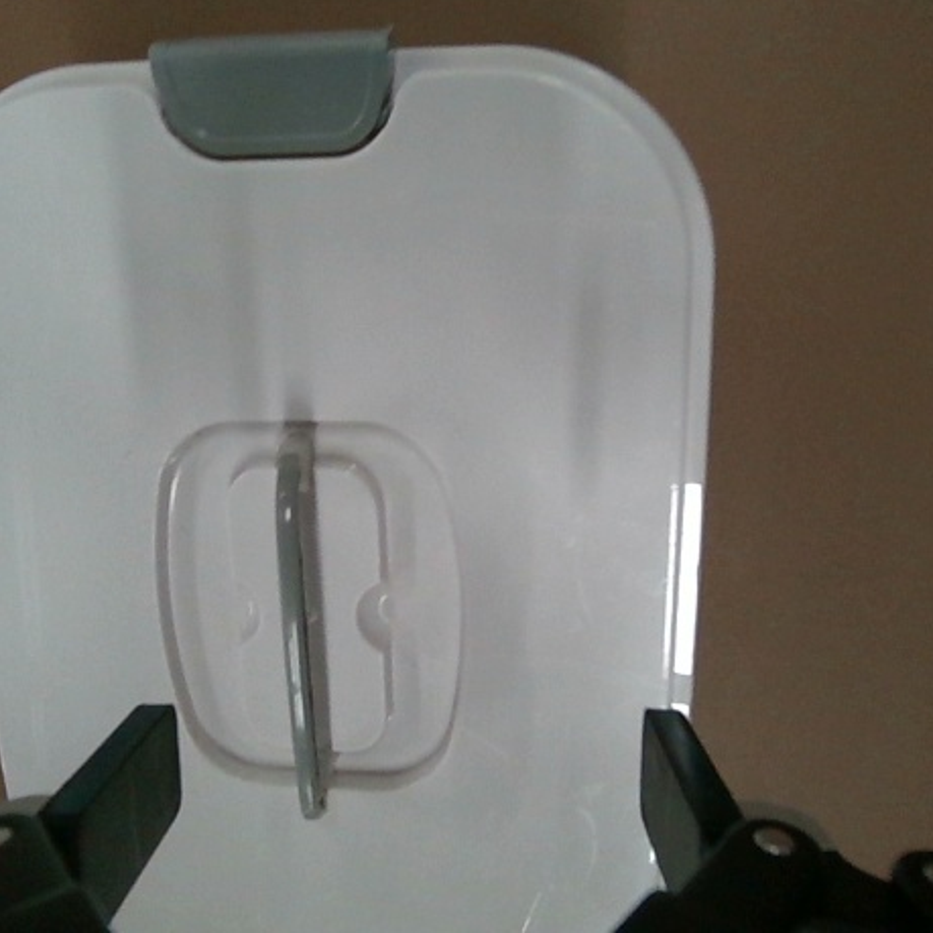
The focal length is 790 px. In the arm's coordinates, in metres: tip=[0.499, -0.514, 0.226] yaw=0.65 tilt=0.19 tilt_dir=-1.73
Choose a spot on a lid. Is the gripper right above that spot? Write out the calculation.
Lid: at (328, 440)
Going straight down, the gripper lands at: (460, 602)
Offset right in the image ≈ -0.040 m
Offset up in the image ≈ 0.050 m
Image right, in the arm's axes = (cos(yaw), sin(yaw)) = (cos(0.65), sin(0.65)) = (0.796, 0.605)
Image up, in the arm's axes = (-sin(yaw), cos(yaw)) = (-0.605, 0.796)
Move = offset right * image right + offset up * image up = -0.040 * (0.796, 0.605) + 0.050 * (-0.605, 0.796) = (-0.062, 0.016) m
Target = tip + move = (0.499, -0.514) + (-0.062, 0.016) = (0.437, -0.498) m
Distance to move = sqrt((-0.062)^2 + 0.016^2) = 0.064 m
Lined up (within 0.02 m)? 0.064 >= 0.02, so no
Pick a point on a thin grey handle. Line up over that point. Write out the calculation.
Thin grey handle: at (297, 505)
Going straight down, the gripper lands at: (460, 602)
Offset right in the image ≈ -0.048 m
Offset up in the image ≈ 0.031 m
Image right, in the arm's axes = (cos(yaw), sin(yaw)) = (cos(0.65), sin(0.65)) = (0.796, 0.605)
Image up, in the arm's axes = (-sin(yaw), cos(yaw)) = (-0.605, 0.796)
Move = offset right * image right + offset up * image up = -0.048 * (0.796, 0.605) + 0.031 * (-0.605, 0.796) = (-0.057, -0.004) m
Target = tip + move = (0.499, -0.514) + (-0.057, -0.004) = (0.442, -0.518) m
Distance to move = sqrt((-0.057)^2 + (-0.004)^2) = 0.057 m
Lined up already (within 0.02 m)? 0.057 >= 0.02, so no
